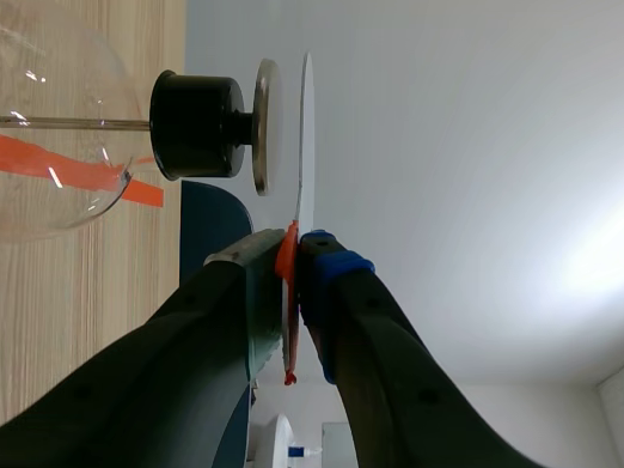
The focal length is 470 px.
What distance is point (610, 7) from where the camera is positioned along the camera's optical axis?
1.000 m

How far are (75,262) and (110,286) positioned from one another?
2.22 inches

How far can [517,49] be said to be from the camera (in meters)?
1.086

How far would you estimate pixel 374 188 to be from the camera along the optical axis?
1465 mm

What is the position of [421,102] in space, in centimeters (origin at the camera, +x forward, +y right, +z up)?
(121.4, 28.7, 34.5)

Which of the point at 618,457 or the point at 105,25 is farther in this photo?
the point at 618,457

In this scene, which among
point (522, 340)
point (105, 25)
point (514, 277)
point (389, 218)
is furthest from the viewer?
point (522, 340)

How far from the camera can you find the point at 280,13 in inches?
41.57

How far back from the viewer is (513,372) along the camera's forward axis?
7.979ft

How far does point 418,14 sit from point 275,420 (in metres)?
1.853

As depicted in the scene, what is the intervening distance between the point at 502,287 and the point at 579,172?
62.5 cm

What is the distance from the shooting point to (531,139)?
4.211 feet

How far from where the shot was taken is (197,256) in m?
0.596

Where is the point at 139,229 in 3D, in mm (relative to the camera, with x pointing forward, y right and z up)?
(441, -159, 4)

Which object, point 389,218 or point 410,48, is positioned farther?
point 389,218

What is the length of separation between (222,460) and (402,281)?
4.363 ft

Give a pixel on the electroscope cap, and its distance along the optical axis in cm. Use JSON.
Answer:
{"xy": [262, 126], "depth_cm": 15.4}

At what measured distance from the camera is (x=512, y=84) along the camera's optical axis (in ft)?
3.791
